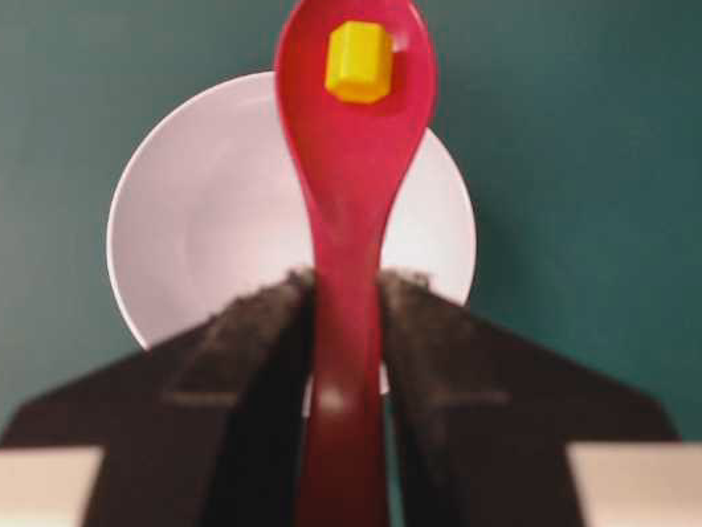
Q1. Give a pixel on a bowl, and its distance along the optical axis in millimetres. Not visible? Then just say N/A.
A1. [194, 237], 403 mm

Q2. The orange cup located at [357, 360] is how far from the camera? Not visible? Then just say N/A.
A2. N/A

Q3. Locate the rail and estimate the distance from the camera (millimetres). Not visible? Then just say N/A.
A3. N/A

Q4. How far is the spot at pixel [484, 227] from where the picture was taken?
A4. 440 mm

